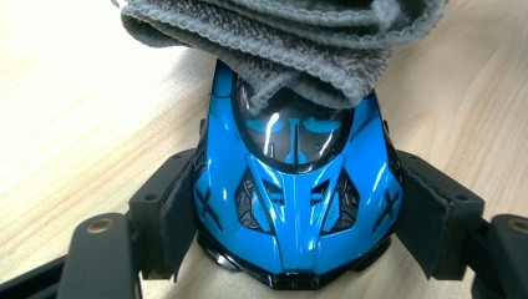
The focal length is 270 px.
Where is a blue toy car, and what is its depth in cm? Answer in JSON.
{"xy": [298, 173], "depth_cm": 7.7}
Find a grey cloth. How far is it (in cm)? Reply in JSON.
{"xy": [310, 46], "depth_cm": 7.0}
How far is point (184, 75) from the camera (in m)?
0.14
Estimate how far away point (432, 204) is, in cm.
6.7
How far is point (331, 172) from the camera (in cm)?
7.7
